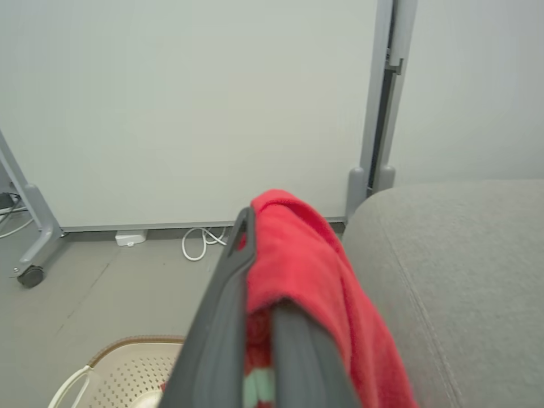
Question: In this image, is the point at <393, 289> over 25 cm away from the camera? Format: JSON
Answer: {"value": true}

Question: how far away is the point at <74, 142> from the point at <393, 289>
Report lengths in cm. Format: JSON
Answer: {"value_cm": 82.0}

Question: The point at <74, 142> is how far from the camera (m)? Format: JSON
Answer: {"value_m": 0.713}

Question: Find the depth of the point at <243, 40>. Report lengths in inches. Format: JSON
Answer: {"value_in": 23.1}

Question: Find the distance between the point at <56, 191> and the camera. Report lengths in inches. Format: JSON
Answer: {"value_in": 31.4}

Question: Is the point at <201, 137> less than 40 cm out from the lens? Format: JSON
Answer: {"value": false}

